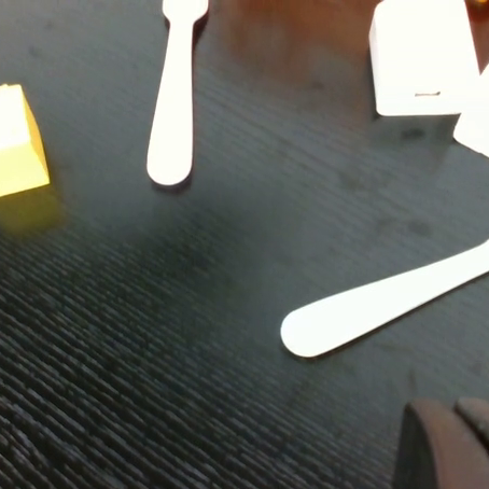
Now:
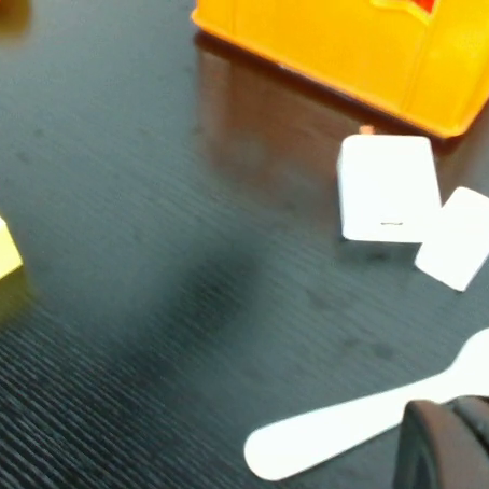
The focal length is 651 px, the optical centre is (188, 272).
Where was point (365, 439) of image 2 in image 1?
[403, 316]
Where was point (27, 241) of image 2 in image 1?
[47, 140]
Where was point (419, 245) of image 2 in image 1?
[457, 116]
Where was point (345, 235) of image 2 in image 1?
[378, 111]
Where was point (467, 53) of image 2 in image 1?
out of view
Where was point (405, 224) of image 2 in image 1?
[442, 94]
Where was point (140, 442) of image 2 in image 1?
[175, 330]
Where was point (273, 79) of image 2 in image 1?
out of view
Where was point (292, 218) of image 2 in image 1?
[320, 97]
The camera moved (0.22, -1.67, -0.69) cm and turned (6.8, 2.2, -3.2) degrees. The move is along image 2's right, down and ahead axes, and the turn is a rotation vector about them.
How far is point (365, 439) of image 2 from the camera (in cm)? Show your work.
In image 1: (403, 316)
Lens distortion: small
With the camera's turn undone = (403, 316) rotated by (-6.8, -2.2, 3.2) degrees = (374, 405)
Parallax in y = 405 − 439 = -34 px
Pixels from centre = 405 − 272 = 133 px
Depth = (focal length × move down − pixels from centre × move ahead) ÷ parallax = (651 × (-1.67) − 133 × (-0.69)) ÷ (-34) = (-1087.17 − (-91.77)) ÷ (-34) = -995.4 ÷ (-34) = 29.3 cm
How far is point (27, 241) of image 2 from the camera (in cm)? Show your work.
In image 1: (47, 140)
Lens distortion: small
With the camera's turn undone = (47, 140) rotated by (-6.8, -2.2, 3.2) degrees = (29, 210)
Parallax in y = 210 − 241 = -31 px
Pixels from centre = 210 − 272 = -62 px
Depth = (focal length × move down − pixels from centre × move ahead) ÷ parallax = (651 × (-1.67) − (-62) × (-0.69)) ÷ (-31) = (-1087.17 − 42.78) ÷ (-31) = -1129.95 ÷ (-31) = 36.5 cm
